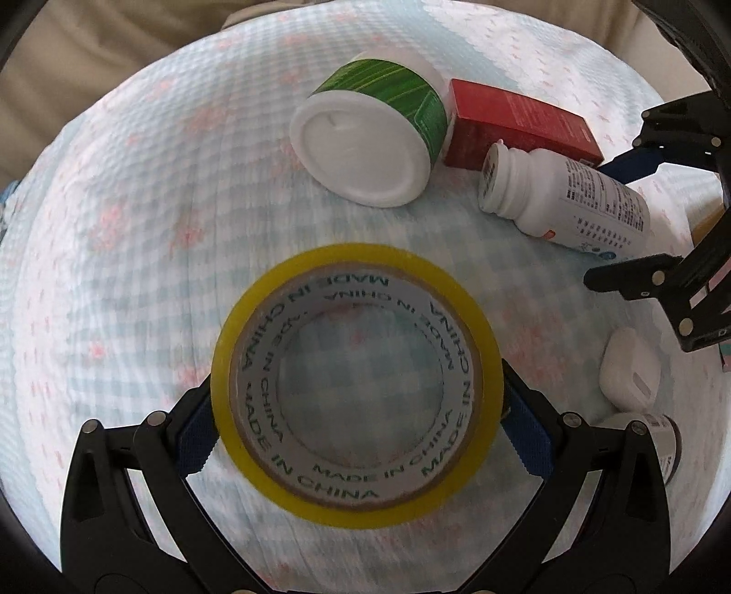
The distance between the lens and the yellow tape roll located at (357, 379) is 110 mm.
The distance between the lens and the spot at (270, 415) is 94 mm.
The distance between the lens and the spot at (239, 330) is 88 mm.
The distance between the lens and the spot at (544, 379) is 107 mm.
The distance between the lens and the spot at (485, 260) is 124 mm.
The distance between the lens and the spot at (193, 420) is 70 mm.
